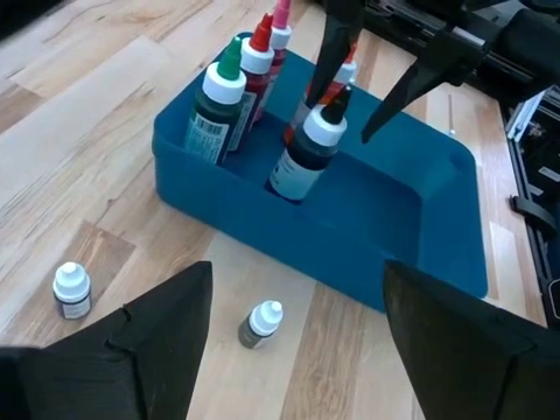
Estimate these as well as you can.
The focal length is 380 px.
The green-topped bottle at column 221, row 104 — depth? Give it in inches. Around 9.9 inches.
Which of the two, the dark food coloring bottle at column 301, row 158 or the surface at column 67, row 329, is further from the camera? The dark food coloring bottle at column 301, row 158.
Say how much deeper the surface at column 373, row 163 sits than the surface at column 344, row 258. Give it in inches. Around 5.8 inches.
What's the depth to the surface at column 296, row 303? Give it in inches. Around 11.1 inches.
The surface at column 320, row 172 vs the surface at column 440, row 181: is the first one farther from the camera? Reply YES or NO. NO.
Could you check if the surface at column 258, row 233 is closer to the camera than 7 inches? Reply YES or NO. NO.
how far the dark food coloring bottle at column 301, row 158 from the surface at column 344, row 258
Give it in inches. Around 3.0 inches.
